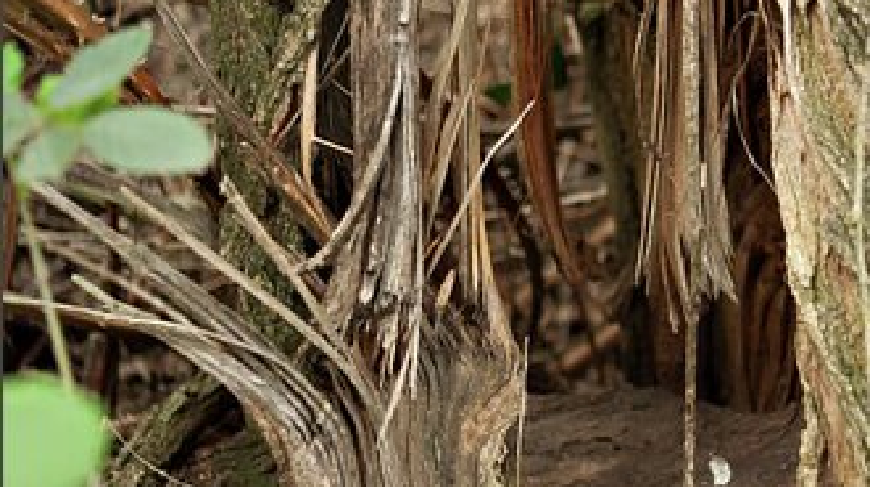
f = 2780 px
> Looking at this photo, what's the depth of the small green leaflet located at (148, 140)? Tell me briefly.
Maybe 3.4 feet.
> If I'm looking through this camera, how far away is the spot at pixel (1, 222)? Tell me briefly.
It's 4.2 feet away.
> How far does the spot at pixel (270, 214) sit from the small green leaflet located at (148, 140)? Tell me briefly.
~0.8 feet
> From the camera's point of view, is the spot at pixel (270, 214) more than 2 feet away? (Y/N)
Y
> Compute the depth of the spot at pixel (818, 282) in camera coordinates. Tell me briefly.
About 4.0 feet from the camera.
